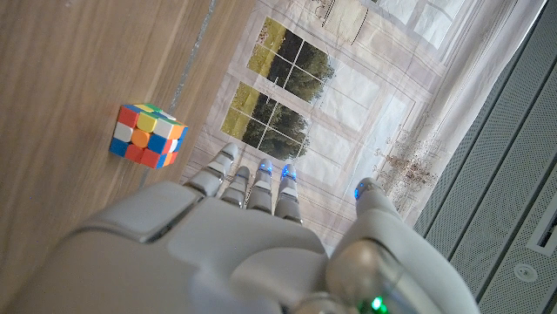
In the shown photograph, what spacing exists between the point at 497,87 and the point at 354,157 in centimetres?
152.0

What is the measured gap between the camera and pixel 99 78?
0.573 feet

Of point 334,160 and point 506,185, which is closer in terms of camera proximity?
point 334,160

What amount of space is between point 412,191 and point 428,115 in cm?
25.8

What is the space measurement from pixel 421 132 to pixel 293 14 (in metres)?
0.564

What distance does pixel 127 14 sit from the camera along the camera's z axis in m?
0.174

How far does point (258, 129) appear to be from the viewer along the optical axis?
61.8cm

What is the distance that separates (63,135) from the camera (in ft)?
0.541

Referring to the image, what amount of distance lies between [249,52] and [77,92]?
0.497m

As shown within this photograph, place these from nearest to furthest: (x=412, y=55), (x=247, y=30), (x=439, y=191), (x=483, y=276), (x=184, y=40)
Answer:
(x=184, y=40)
(x=247, y=30)
(x=412, y=55)
(x=483, y=276)
(x=439, y=191)

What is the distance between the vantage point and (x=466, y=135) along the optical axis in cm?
142.7

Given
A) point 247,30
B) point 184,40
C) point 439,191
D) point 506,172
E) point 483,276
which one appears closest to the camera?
point 184,40

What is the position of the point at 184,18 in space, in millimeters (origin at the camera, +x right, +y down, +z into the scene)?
(-132, -182, 263)

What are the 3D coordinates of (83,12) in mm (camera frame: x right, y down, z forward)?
(-143, -100, 139)

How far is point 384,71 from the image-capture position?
636 mm

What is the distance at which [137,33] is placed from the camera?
19.3 centimetres

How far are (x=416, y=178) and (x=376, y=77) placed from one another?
0.379m

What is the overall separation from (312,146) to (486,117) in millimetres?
1535

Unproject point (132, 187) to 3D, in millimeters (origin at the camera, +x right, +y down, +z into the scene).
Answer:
(-250, 36, 324)

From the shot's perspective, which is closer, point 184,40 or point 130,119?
point 130,119

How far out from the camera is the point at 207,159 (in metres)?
0.610

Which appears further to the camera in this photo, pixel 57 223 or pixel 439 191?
pixel 439 191

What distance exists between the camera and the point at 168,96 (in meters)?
0.308
